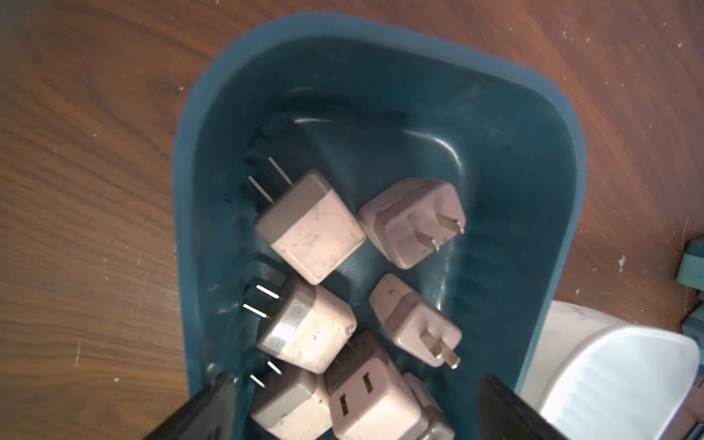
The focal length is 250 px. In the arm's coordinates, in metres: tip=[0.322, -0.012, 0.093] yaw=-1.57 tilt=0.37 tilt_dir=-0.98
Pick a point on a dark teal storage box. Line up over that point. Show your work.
Dark teal storage box: at (367, 101)
Spot straight below the gripper: (327, 304)
Offset right in the image ≈ 0.025 m
Offset up in the image ≈ 0.097 m
Image right, in the arm's axes = (cos(yaw), sin(yaw)) = (cos(-1.57), sin(-1.57)) = (0.001, -1.000)
Image up, in the arm's axes = (-sin(yaw), cos(yaw)) = (1.000, 0.001)
Move = offset right * image right + offset up * image up = 0.025 * (0.001, -1.000) + 0.097 * (1.000, 0.001) = (0.097, -0.025) m
Target = tip + move = (0.322, -0.012) + (0.097, -0.025) = (0.419, -0.037) m
Distance to move = sqrt(0.097^2 + (-0.025)^2) = 0.100 m
Already lined up (within 0.02 m)? 0.100 >= 0.02, so no
